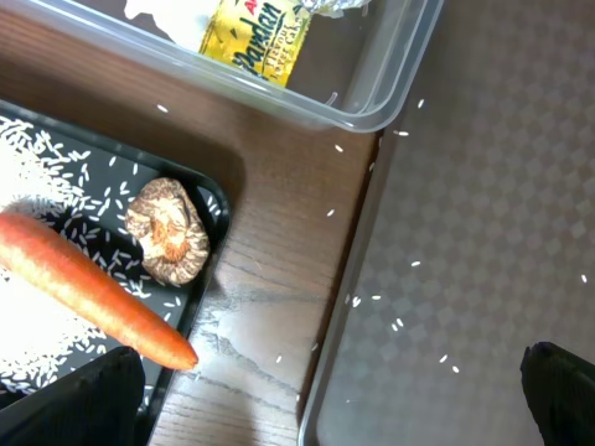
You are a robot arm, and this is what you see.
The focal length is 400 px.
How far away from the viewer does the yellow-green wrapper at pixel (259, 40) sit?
About 24.3 cm
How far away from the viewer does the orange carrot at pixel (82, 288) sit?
About 21.9 cm
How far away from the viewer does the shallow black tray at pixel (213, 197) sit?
About 26.3 cm
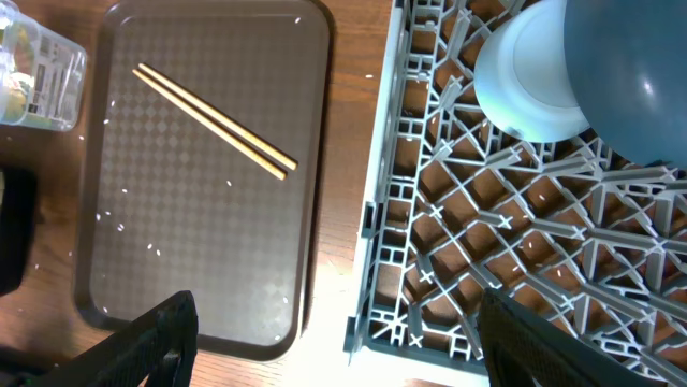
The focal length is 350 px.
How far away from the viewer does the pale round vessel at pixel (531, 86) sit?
About 26.4 cm
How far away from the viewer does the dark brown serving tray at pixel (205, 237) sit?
About 41.3 cm
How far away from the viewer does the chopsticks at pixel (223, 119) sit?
About 40.9 cm
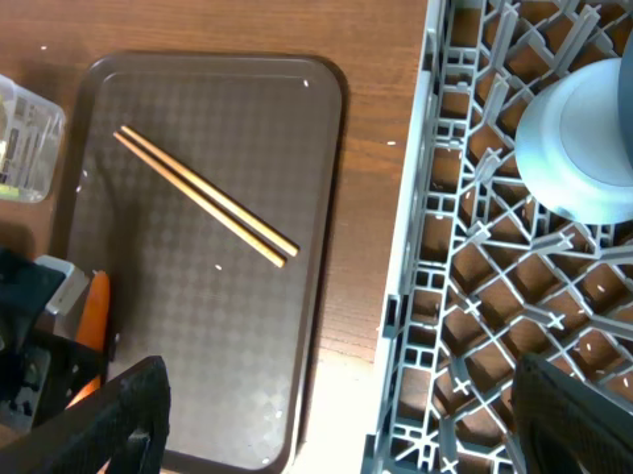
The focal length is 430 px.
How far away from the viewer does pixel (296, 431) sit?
About 39.0 cm
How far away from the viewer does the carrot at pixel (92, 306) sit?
About 43.9 cm
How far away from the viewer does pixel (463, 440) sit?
About 35.4 cm
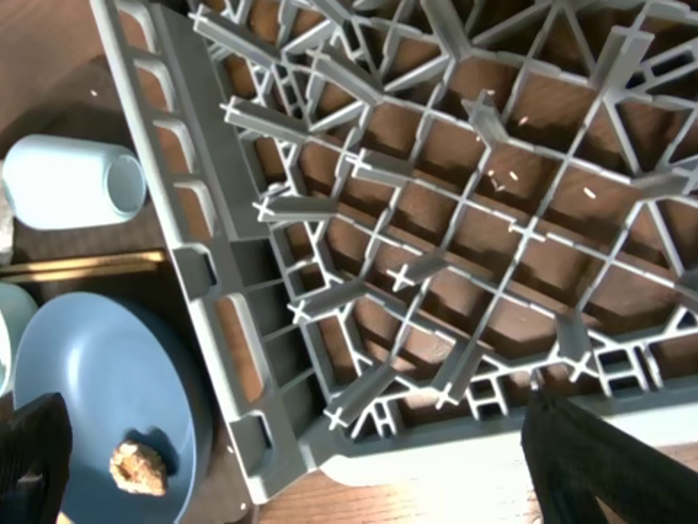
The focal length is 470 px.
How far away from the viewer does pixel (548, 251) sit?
About 26.8 cm
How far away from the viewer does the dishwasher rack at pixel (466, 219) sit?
About 28.2 cm
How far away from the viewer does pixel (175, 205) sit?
About 24.5 cm
